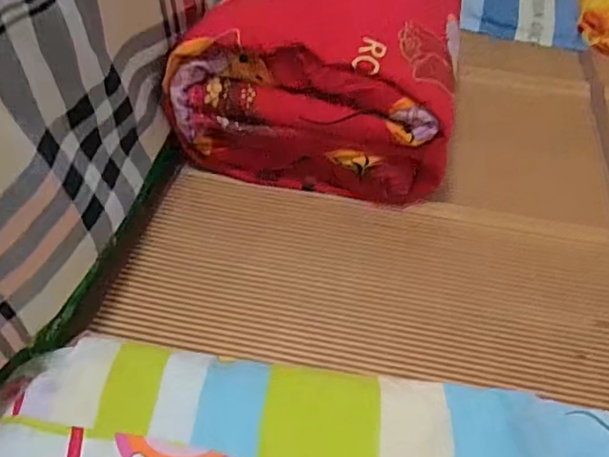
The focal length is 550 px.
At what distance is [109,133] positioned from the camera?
68.6cm

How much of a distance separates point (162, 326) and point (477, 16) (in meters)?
0.972

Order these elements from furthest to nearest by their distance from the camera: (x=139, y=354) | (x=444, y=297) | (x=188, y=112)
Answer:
1. (x=188, y=112)
2. (x=444, y=297)
3. (x=139, y=354)

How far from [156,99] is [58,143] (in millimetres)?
241

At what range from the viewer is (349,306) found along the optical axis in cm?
76.5

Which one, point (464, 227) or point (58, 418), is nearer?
point (58, 418)

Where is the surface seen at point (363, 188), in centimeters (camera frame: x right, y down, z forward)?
(8.8, -5.7, 82.2)

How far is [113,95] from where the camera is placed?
0.686 meters

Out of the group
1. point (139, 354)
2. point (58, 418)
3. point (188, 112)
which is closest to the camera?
point (58, 418)

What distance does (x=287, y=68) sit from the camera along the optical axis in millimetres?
760

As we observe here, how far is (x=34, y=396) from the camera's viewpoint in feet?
1.732

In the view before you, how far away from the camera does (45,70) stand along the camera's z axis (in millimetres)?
557

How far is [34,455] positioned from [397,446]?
0.334m

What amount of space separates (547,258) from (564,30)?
26.09 inches

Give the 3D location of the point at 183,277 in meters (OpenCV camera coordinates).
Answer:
(-0.167, 0.069, 0.753)

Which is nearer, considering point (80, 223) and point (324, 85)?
point (80, 223)

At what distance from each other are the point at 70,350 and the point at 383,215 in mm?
488

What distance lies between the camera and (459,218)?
2.709ft

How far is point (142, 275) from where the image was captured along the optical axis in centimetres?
73.1

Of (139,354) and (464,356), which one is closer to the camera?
(139,354)

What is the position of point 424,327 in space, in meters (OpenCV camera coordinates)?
(0.161, 0.133, 0.722)

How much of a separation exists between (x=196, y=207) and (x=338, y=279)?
0.241m

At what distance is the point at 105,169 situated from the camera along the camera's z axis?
0.671 m
